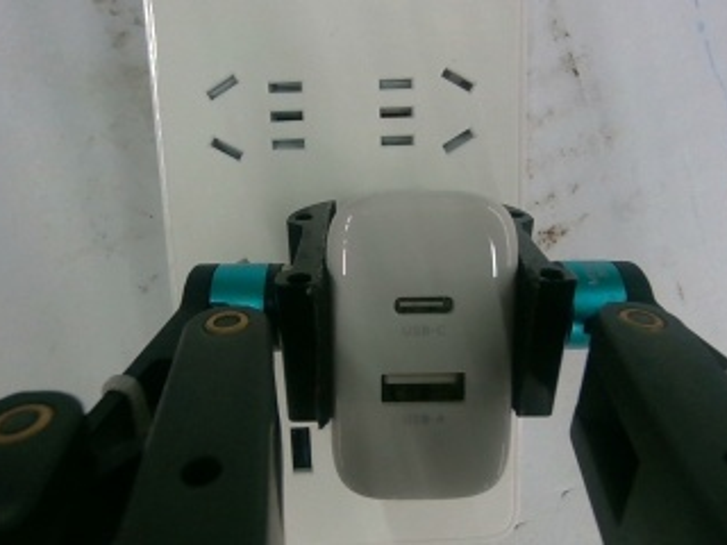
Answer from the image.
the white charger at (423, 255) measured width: 3.1 centimeters
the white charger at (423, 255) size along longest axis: 5.7 centimeters
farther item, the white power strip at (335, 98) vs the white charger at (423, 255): The white power strip
